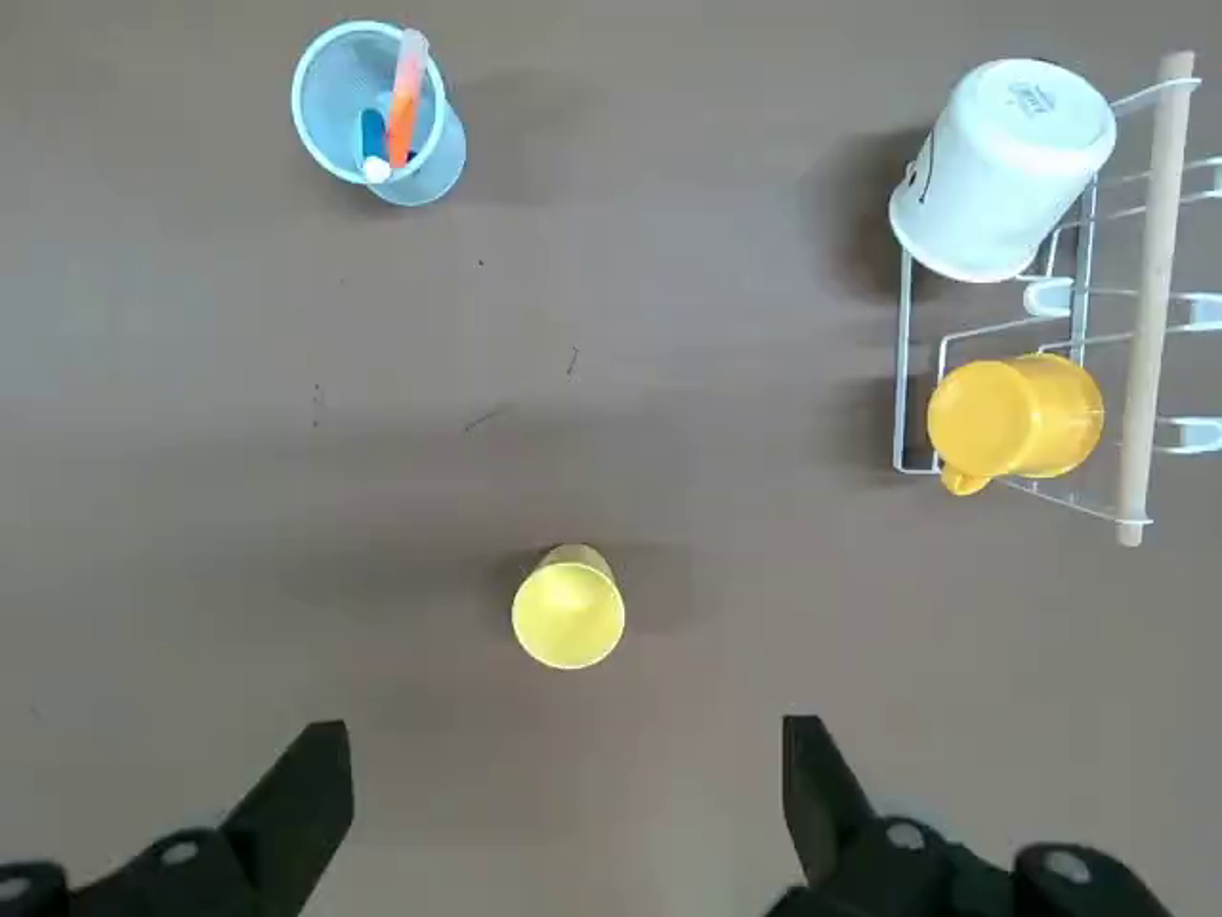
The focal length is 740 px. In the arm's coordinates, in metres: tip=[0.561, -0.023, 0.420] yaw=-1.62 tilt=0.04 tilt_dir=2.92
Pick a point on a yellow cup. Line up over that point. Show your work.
Yellow cup: pixel (569, 608)
Where the gripper would land: (608, 448)
Error right in the picture ≈ -0.027 m
Error up in the picture ≈ -0.103 m
Picture right, in the arm's axes = (cos(yaw), sin(yaw)) = (cos(-1.62), sin(-1.62)) = (-0.049, -0.999)
Picture up, in the arm's axes = (-sin(yaw), cos(yaw)) = (0.999, -0.049)
Move = error right × picture right + error up × picture up = -0.027 × (-0.049, -0.999) + (-0.103) × (0.999, -0.049) = (-0.102, 0.032) m
Target = tip + move = (0.561, -0.023) + (-0.102, 0.032) = (0.459, 0.009) m
Distance to move = √((-0.102)² + 0.032²) = 0.107 m
Lined up before the move (within 0.02 m)? 0.107 ≥ 0.02, so no
